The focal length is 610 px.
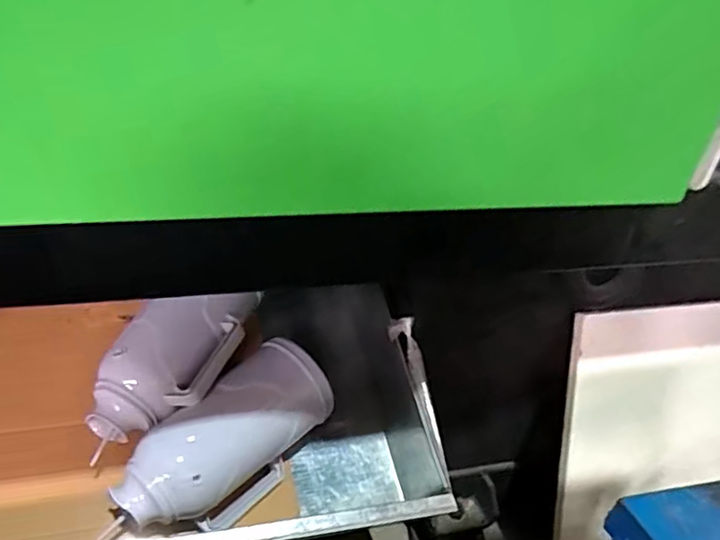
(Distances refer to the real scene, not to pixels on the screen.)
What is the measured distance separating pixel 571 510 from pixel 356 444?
0.405m

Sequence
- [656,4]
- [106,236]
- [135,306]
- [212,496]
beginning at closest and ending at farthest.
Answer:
[106,236] → [656,4] → [212,496] → [135,306]

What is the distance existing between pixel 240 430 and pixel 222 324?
7.29 inches

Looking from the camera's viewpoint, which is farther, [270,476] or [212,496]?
[270,476]

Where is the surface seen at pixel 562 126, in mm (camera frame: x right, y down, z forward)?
(182, -128, 617)

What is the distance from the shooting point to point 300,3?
1.395 ft

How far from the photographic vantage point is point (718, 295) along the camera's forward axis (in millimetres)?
1163

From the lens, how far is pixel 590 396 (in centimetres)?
110.6

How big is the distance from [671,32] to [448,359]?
23.99 inches

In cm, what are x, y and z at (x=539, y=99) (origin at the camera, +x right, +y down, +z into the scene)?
(15.4, -14.7, 59.1)

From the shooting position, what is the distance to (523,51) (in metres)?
0.557

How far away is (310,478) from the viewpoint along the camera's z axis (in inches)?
39.47

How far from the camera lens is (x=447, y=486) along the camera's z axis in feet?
2.913

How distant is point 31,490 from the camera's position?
838mm

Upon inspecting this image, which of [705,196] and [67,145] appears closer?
[67,145]

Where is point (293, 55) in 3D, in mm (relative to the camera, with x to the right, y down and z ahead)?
(-50, -152, 462)

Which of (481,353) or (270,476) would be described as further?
(481,353)

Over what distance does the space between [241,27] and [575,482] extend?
3.237ft

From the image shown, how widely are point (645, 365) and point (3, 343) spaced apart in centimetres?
111.0

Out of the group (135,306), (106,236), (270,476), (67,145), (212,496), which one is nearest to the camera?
(67,145)

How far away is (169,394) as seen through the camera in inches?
34.30

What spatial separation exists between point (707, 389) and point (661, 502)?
72.9cm

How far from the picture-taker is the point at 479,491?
1.260m
